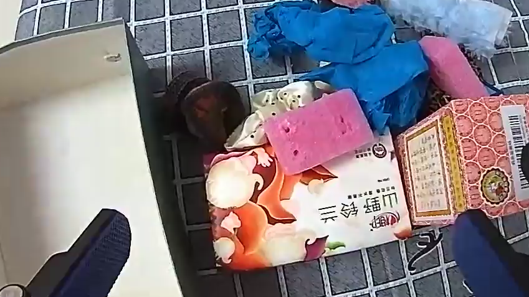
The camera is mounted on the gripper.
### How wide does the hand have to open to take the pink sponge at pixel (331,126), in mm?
44

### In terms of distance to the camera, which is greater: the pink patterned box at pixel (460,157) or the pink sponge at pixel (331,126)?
pink sponge

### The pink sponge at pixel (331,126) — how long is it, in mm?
73

